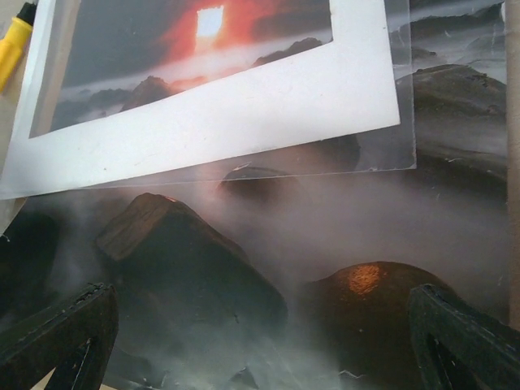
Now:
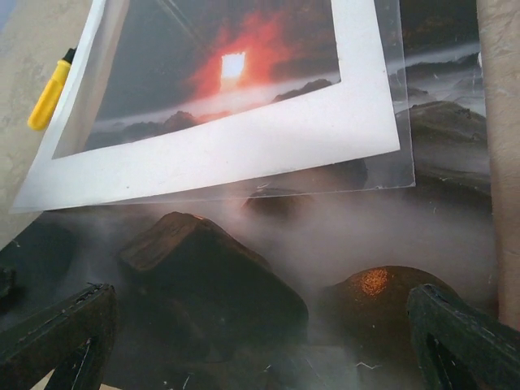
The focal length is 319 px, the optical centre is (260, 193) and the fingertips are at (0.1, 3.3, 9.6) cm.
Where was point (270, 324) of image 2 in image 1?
[247, 322]
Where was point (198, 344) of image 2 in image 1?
[173, 339]
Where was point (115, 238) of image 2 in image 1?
[91, 223]
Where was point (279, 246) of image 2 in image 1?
[257, 234]
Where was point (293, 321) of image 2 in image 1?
[271, 320]
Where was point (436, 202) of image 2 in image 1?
[440, 188]
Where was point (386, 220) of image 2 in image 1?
[380, 208]
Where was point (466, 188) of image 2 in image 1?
[477, 171]
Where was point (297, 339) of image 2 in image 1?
[275, 340]
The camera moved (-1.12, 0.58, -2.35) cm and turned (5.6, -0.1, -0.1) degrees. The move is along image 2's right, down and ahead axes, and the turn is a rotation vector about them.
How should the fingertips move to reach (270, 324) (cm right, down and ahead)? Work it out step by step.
In image 1: (247, 322)
Lens distortion: small
With the camera's turn undone = (247, 322) rotated by (-5.6, 0.1, 0.1) degrees = (247, 360)
Shift in y = 360 - 324 = 36 px
Pixels from centre = 360 - 193 = 167 px
Depth = (focal length * move down - pixels from centre * move ahead) / shift = (319 * 0.58 - 167 * (-2.35)) / 36 = (185.02 - (-392.45)) / 36 = 577.47 / 36 = 16.0 cm
Right of the camera = (x - centre x) * depth / focal length = (270 - 260) * 16.0 / 319 = 0.5 cm
Down from the camera = (y - centre y) * depth / focal length = (324 - 193) * 16.0 / 319 = 6.6 cm
Offset = (right, down, depth) - fingertips = (0.5, 6.6, 16.0) - (0.1, 3.3, 9.6) = (0.4, 3.3, 6.4) cm
Between the fingers? no
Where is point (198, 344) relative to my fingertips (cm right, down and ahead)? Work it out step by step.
In image 1: (173, 339)
Lens distortion: small
With the camera's turn undone = (173, 339) rotated by (-5.6, 0.1, 0.1) degrees = (169, 378)
Shift in y = 378 - 344 = 34 px
Pixels from centre = 378 - 193 = 185 px
Depth = (focal length * move down - pixels from centre * move ahead) / shift = (319 * 0.58 - 185 * (-2.35)) / 34 = (185.02 - (-434.75)) / 34 = 619.77 / 34 = 18.2 cm
Right of the camera = (x - centre x) * depth / focal length = (198 - 260) * 18.2 / 319 = -3.5 cm
Down from the camera = (y - centre y) * depth / focal length = (344 - 193) * 18.2 / 319 = 8.6 cm
Offset = (right, down, depth) - fingertips = (-3.5, 8.6, 18.2) - (0.1, 3.3, 9.6) = (-3.6, 5.3, 8.6) cm
Between the fingers? no
